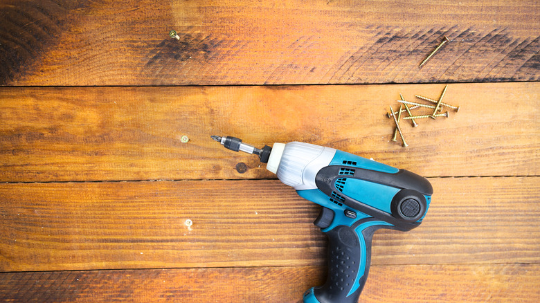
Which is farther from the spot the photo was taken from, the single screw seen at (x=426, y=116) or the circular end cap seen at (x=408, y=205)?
the single screw
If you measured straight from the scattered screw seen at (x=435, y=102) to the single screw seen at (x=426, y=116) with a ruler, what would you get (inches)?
0.7 inches
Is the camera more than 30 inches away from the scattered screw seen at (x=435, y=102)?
no
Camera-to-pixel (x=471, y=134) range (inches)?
15.5 inches
